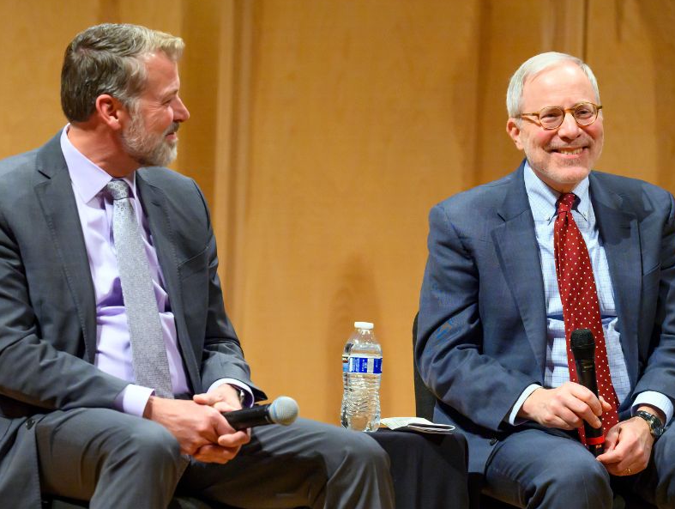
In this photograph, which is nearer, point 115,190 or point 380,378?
point 115,190

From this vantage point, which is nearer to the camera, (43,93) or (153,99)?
(153,99)

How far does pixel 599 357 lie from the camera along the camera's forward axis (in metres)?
4.95

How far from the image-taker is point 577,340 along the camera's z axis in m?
4.31

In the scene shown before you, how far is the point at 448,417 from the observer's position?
16.9 ft

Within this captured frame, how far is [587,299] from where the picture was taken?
4.99 meters

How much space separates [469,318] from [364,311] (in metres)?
2.28

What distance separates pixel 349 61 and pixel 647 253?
238 centimetres

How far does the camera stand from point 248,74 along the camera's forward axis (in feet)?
24.1

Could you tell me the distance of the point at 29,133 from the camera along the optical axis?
7178 millimetres

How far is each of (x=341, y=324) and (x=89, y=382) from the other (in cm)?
323

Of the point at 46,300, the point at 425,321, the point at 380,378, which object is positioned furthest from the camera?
the point at 380,378

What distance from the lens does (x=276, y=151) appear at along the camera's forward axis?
24.2ft

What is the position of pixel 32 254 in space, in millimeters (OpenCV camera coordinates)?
(-669, 0, 4372)

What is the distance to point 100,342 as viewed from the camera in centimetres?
448

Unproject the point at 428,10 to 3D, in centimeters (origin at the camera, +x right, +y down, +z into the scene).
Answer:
(33, -89, 733)

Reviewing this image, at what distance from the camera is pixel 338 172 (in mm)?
7353

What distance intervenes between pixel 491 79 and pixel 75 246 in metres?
3.21

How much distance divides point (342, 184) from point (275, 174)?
0.25 meters

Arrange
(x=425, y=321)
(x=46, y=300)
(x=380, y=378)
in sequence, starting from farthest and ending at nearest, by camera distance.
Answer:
1. (x=380, y=378)
2. (x=425, y=321)
3. (x=46, y=300)

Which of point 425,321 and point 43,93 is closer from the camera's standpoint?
point 425,321

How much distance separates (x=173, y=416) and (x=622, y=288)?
1434 millimetres

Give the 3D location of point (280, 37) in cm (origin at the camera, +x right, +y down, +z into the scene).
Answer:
(-21, -80, 735)
